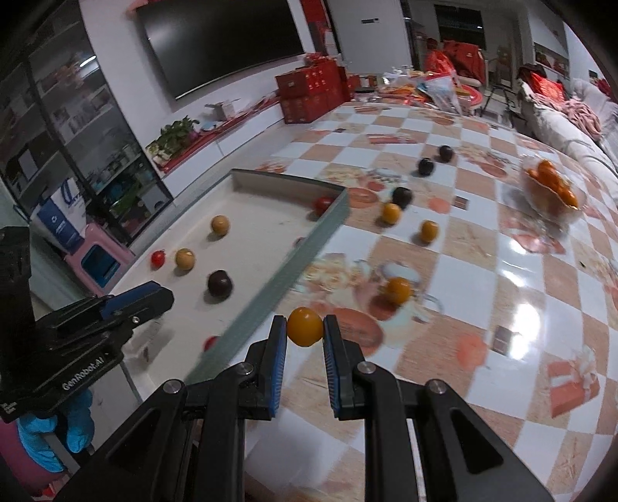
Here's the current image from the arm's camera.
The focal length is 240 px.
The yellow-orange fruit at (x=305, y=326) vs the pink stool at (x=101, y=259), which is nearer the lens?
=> the yellow-orange fruit
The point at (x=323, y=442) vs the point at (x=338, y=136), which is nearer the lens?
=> the point at (x=323, y=442)
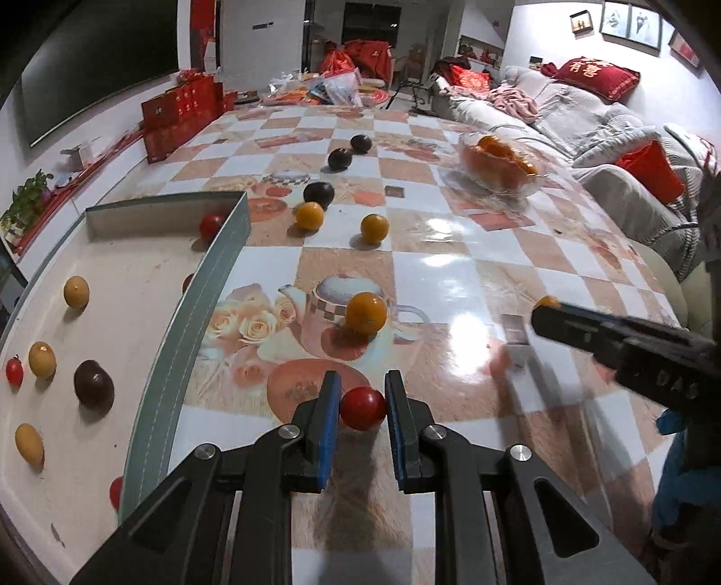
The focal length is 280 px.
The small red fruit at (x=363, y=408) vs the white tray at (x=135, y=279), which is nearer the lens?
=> the small red fruit
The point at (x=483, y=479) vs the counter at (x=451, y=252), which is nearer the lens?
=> the point at (x=483, y=479)
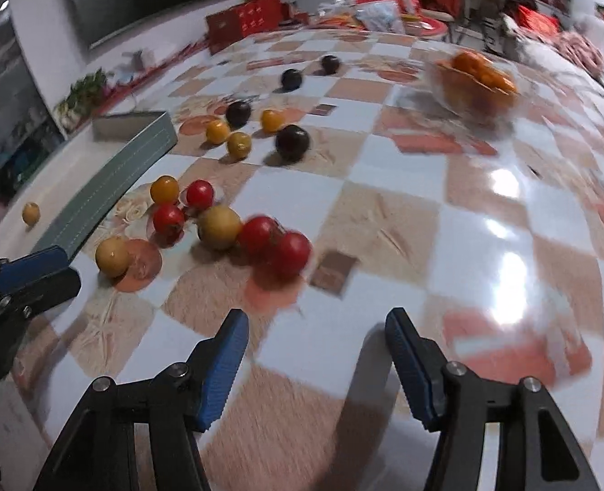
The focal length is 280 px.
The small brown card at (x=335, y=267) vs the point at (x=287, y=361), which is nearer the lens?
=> the point at (x=287, y=361)
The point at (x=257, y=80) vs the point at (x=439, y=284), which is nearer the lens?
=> the point at (x=439, y=284)
